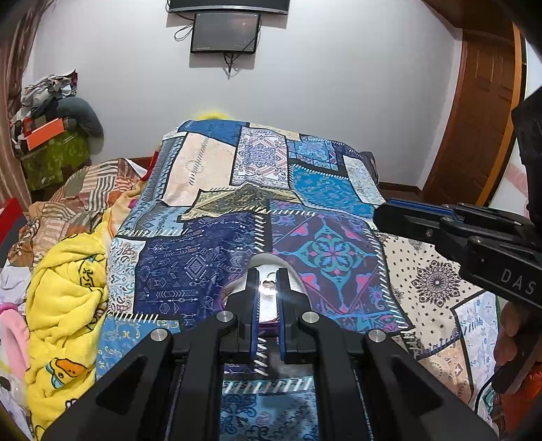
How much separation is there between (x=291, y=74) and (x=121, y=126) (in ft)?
3.995

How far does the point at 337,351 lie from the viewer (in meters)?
0.057

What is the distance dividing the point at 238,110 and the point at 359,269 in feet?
4.271

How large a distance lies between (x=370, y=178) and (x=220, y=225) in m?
0.641

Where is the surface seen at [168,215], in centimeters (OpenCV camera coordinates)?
(-18.7, -1.0, 36.3)

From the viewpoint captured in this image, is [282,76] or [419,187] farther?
[419,187]

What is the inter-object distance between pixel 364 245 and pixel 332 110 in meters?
1.348

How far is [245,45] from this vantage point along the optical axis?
3.097 ft

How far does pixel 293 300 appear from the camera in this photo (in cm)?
8.9

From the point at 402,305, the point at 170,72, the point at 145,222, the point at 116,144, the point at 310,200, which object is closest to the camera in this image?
the point at 402,305

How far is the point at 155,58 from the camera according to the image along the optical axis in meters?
0.912

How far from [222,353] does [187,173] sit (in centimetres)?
52.0

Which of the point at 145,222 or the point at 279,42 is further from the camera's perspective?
the point at 279,42

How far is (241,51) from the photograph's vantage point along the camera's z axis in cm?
96.6

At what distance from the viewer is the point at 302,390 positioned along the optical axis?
15.9 centimetres

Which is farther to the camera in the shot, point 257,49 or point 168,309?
point 257,49

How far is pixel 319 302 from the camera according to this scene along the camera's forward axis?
9.91 inches

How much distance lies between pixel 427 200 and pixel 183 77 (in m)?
2.404

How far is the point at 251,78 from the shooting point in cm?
114.3

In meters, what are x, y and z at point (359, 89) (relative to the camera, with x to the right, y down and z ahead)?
(0.645, -0.952, 1.258)

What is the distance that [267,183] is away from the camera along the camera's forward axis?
1.908 feet

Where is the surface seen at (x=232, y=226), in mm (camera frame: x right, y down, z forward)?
(-58, 9, 317)

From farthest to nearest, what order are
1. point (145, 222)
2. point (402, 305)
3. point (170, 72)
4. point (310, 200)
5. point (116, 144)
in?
point (116, 144) → point (170, 72) → point (310, 200) → point (145, 222) → point (402, 305)
